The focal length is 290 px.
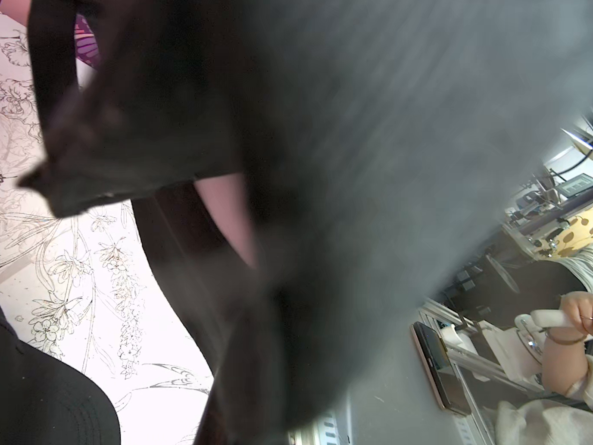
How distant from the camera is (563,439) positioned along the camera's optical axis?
808mm

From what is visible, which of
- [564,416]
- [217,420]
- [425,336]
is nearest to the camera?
[217,420]

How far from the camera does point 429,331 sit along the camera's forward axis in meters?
0.770

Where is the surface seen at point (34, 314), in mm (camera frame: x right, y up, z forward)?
(-261, -87, 248)

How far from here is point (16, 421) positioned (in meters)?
0.190

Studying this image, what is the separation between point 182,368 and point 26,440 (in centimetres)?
15.3

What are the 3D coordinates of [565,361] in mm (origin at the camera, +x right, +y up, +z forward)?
(676, -333, 900)

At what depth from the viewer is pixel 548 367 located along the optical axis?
925 mm

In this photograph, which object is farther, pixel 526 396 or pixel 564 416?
pixel 526 396

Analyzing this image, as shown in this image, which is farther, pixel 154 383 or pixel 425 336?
pixel 425 336

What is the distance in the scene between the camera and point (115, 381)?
0.271 m

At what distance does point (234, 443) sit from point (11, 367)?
0.264 meters

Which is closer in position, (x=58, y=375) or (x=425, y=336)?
(x=58, y=375)

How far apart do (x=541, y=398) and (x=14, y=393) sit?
3.775 ft

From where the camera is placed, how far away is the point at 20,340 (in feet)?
0.728

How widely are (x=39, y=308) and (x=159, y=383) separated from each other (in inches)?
5.73

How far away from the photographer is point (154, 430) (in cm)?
27.6

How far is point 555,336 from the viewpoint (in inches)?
36.47

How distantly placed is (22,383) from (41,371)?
0.053ft

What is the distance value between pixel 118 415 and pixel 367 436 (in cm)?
36.9

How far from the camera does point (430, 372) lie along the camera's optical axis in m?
0.688

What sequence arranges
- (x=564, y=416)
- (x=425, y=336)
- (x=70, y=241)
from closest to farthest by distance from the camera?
(x=70, y=241) < (x=425, y=336) < (x=564, y=416)

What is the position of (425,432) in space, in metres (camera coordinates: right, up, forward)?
(0.220, -0.347, 0.573)
